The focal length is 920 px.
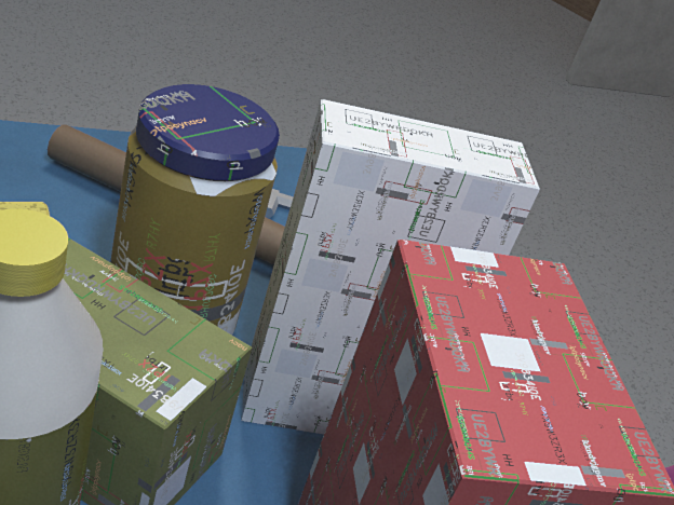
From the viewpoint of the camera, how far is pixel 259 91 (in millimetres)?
2424

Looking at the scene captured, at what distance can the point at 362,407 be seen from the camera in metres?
0.33

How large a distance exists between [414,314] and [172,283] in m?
0.19

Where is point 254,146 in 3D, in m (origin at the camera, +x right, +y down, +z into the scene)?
(-0.039, -0.050, 0.429)

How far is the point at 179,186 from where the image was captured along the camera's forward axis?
420mm

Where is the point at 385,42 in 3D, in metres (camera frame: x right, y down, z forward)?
(0.151, -0.664, 2.907)

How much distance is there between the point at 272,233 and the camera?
563 mm

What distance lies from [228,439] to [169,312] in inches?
3.36

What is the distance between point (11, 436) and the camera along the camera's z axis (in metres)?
0.31

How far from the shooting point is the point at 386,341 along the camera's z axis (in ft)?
1.04

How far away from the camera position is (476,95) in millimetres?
2763

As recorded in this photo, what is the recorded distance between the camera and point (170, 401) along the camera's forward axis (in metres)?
0.36

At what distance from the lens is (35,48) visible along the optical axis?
2.30m

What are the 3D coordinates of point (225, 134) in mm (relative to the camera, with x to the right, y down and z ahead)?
(-53, -56, 430)
